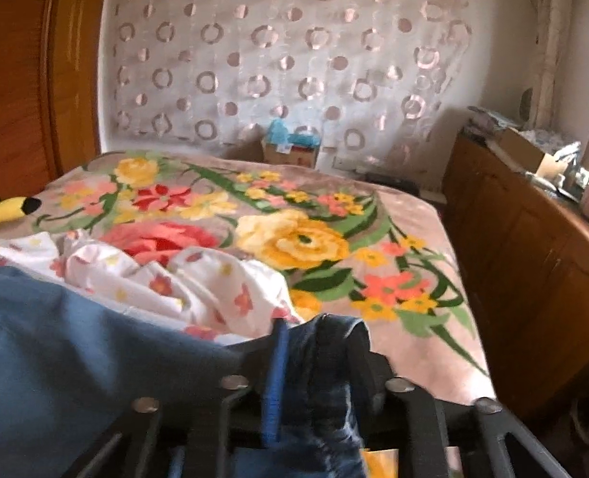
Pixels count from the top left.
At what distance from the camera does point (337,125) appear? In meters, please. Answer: That's 1.669 meters.
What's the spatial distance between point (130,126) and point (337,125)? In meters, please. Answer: roughly 1.433 meters
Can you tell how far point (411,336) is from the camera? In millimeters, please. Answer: Estimated at 551 millimeters.
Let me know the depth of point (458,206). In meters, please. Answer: Approximately 1.546 meters.
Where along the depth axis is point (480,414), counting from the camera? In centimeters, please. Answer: Estimated at 5.5 centimeters.
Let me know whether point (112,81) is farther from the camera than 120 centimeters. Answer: yes
